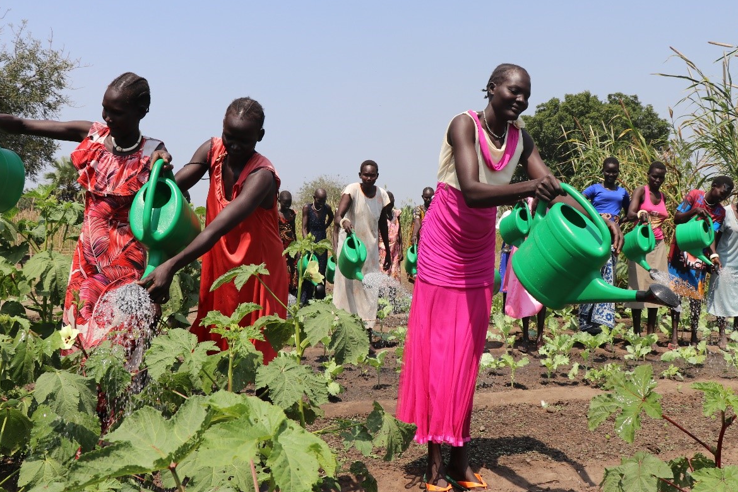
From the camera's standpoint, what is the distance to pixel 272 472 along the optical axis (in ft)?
4.43

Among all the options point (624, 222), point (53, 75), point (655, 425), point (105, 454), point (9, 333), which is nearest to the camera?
point (105, 454)

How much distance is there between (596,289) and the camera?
8.93 ft

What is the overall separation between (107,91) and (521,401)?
3.04 meters

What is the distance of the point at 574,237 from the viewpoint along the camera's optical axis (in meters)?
2.66

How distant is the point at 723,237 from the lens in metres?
7.05

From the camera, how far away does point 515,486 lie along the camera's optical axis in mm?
3277

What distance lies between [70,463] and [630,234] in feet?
13.3

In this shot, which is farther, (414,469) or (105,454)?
(414,469)

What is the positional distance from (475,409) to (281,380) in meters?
2.76

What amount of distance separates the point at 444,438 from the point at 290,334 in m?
1.05

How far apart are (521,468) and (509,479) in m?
0.16

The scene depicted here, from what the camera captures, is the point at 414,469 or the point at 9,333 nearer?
the point at 9,333

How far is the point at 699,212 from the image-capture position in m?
6.32

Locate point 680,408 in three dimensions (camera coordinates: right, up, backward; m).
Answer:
(1.87, -0.98, -4.73)

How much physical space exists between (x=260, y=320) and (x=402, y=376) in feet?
4.18

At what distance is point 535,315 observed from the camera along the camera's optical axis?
745 centimetres

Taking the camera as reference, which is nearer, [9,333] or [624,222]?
[9,333]

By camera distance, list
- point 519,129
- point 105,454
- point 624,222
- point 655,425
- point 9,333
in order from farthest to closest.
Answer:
point 624,222
point 655,425
point 519,129
point 9,333
point 105,454

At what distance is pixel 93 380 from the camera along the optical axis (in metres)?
2.15

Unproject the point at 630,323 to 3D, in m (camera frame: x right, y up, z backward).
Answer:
(2.79, -0.83, -8.38)

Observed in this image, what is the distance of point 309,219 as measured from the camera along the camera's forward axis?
9.17 m

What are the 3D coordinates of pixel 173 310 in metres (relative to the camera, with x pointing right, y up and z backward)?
(-0.84, -0.27, -3.41)
